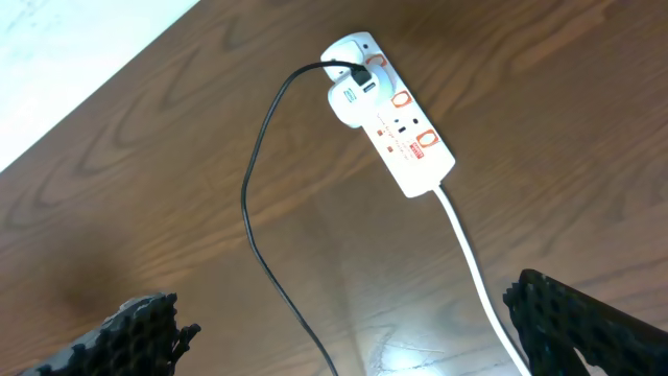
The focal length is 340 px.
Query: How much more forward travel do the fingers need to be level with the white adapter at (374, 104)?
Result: roughly 0.292 m
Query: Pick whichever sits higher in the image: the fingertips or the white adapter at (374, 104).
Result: the white adapter at (374, 104)
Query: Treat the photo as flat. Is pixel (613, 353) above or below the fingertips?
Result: below
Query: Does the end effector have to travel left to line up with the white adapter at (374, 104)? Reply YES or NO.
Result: NO
